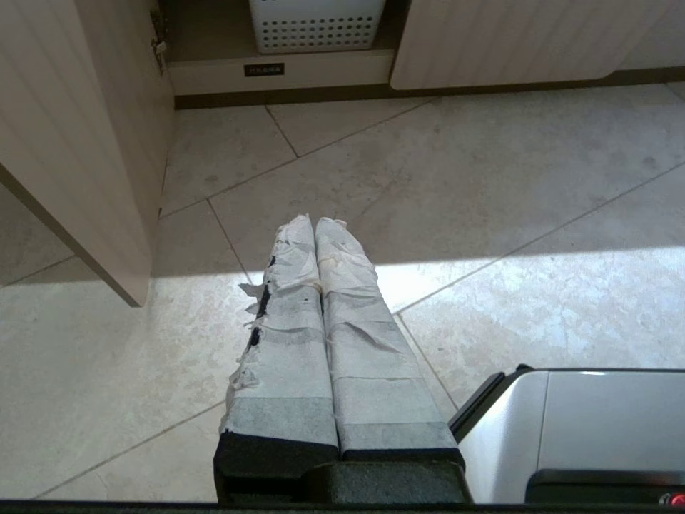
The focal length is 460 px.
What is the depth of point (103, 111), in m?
0.531
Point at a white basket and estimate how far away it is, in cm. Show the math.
Location: (300, 26)
Edges: (254, 26), (377, 26)
Apparent span = 377 − 254 = 123 px
Physical span ≈ 21.6 cm
Distance from the camera = focal length × physical span / apparent span = 460 × 21.6 / 123 = 80.8 cm
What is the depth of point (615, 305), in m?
0.718
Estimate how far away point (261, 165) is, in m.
0.846
